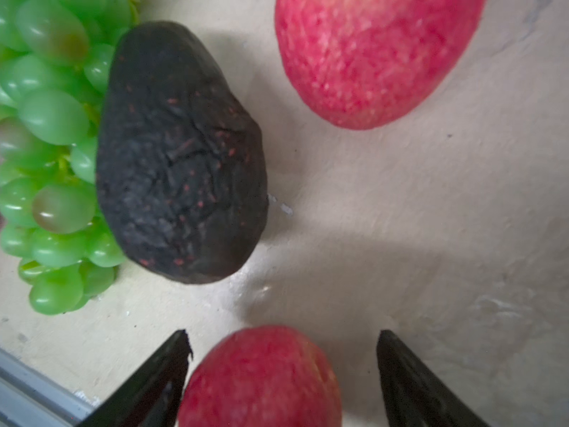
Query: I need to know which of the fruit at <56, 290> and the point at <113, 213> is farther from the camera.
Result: The fruit at <56, 290>
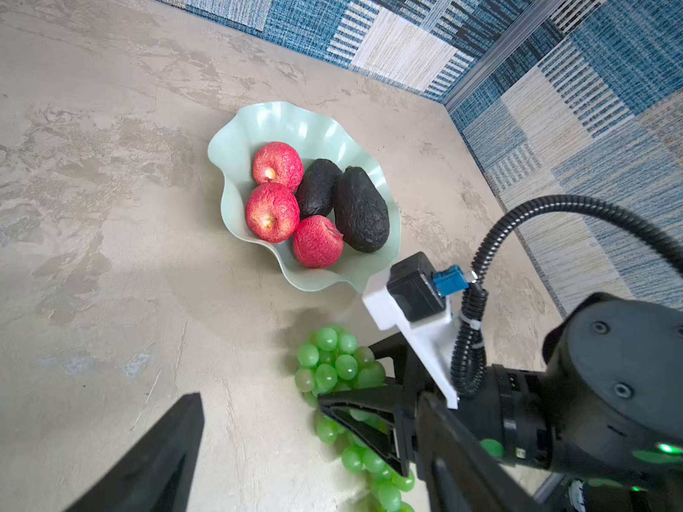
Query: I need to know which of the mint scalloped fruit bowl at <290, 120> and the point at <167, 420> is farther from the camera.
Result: The mint scalloped fruit bowl at <290, 120>
